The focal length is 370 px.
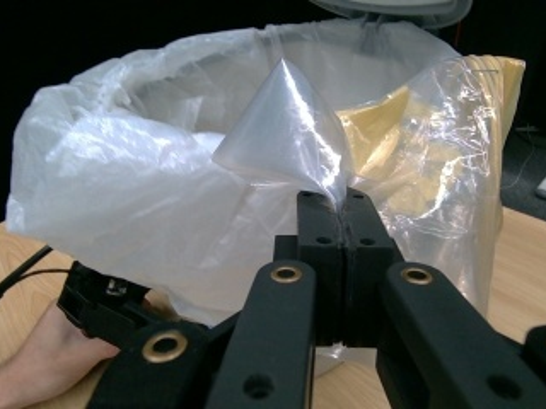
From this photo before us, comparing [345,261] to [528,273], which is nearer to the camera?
[345,261]

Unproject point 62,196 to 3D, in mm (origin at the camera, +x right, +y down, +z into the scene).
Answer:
(-88, -3, 162)

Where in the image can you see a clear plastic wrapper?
[425, 145]

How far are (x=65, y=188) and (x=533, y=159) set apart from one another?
1.83 m

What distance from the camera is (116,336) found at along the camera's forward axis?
1.005ft

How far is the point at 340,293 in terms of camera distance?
8.3cm

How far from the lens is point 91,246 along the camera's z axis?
0.17m

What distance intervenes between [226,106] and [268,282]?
10.12 inches

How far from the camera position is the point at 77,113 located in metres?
0.20

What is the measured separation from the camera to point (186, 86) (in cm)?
28.2

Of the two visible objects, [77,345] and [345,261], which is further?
[77,345]

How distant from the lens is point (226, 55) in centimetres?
30.1

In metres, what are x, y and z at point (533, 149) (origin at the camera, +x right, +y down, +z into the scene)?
(1.167, -0.249, 1.574)

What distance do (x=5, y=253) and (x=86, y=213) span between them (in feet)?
1.49

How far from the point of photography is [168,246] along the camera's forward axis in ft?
0.56

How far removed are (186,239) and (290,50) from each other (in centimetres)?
21.5

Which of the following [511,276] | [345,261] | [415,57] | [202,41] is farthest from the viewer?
[511,276]

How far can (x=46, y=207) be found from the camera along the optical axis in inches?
6.55
